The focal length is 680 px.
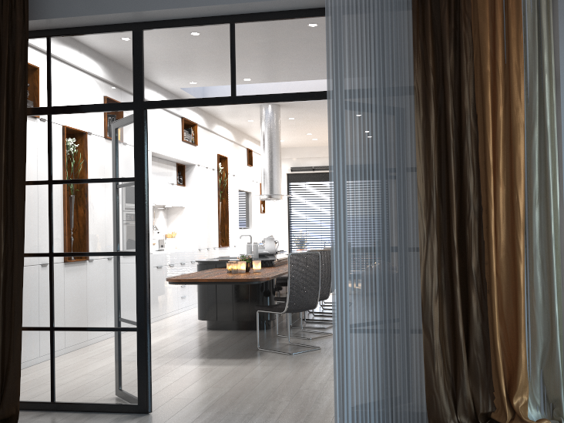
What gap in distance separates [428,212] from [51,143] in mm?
2690

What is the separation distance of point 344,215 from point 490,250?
0.89 m

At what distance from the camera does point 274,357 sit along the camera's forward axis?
6653 millimetres

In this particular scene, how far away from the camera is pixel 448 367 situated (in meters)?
3.94

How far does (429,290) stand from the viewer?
3918 millimetres

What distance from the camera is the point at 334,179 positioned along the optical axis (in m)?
4.23

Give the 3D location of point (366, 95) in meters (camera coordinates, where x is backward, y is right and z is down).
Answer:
(-4.18, 0.52, -0.71)

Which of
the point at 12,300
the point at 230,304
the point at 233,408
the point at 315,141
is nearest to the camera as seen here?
the point at 12,300

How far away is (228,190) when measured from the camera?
13500 millimetres

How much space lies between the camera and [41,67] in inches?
193

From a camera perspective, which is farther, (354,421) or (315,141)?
(315,141)

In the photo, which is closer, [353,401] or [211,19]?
[353,401]

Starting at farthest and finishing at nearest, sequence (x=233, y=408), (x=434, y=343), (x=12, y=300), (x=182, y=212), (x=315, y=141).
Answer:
(x=315, y=141)
(x=182, y=212)
(x=233, y=408)
(x=12, y=300)
(x=434, y=343)

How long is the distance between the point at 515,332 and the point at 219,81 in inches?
97.8

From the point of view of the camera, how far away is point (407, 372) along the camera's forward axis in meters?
4.08

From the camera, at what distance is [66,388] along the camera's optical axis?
4.81 meters

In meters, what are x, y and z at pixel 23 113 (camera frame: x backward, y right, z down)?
(-4.54, -1.71, -0.65)

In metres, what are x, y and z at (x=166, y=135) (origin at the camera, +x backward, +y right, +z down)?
(-10.19, -1.72, -1.13)

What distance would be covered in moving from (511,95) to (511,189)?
55 cm

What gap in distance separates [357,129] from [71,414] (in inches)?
108

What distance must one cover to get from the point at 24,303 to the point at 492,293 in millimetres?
3207

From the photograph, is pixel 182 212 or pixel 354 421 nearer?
pixel 354 421

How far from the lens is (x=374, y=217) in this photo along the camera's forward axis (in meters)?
4.15
